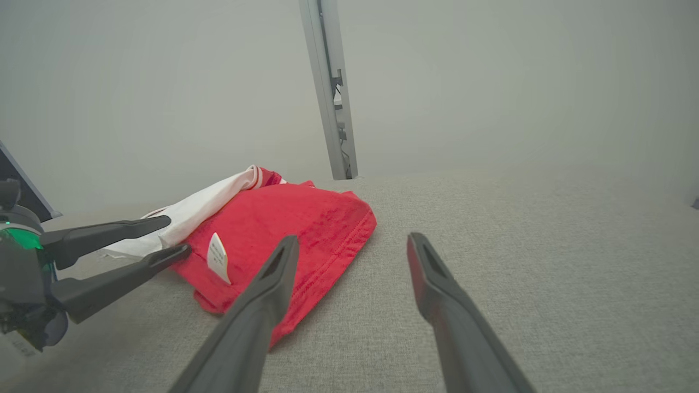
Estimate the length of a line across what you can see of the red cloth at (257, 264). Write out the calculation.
Actual size ≈ 13.1 cm
Opposite edges: (214, 312), (324, 190)
Size in the image = √((324 - 214)² + (312 - 190)²) = 164 px
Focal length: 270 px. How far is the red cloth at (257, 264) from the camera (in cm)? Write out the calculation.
Depth = focal length · actual size / size in the image = 270 · 13.1 / 164 = 21.6 cm
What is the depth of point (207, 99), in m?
0.638
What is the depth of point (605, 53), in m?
0.528
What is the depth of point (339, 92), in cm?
62.2
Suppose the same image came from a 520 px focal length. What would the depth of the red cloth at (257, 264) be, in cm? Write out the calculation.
Depth = focal length · actual size / size in the image = 520 · 13.1 / 164 = 41.5 cm
